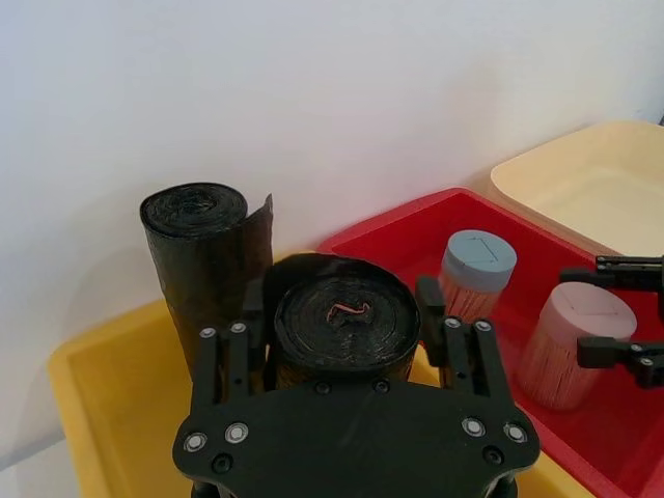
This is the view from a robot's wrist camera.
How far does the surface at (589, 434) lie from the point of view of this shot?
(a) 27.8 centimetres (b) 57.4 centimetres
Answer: (a) 27.8 centimetres
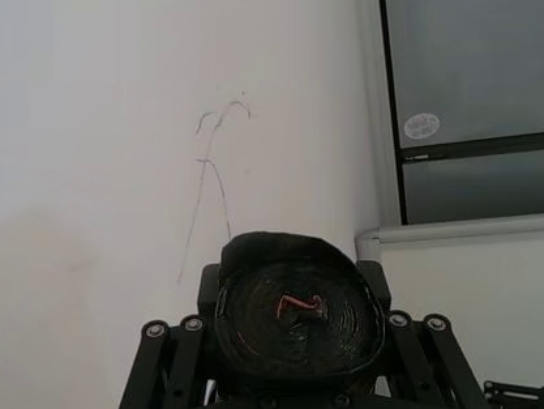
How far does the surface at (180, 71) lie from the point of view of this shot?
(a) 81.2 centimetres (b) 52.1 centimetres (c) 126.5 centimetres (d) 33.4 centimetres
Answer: (d) 33.4 centimetres
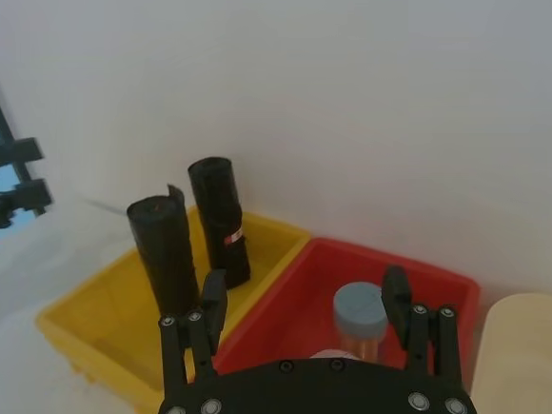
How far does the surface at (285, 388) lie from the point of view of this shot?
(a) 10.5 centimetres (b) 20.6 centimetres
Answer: (a) 10.5 centimetres
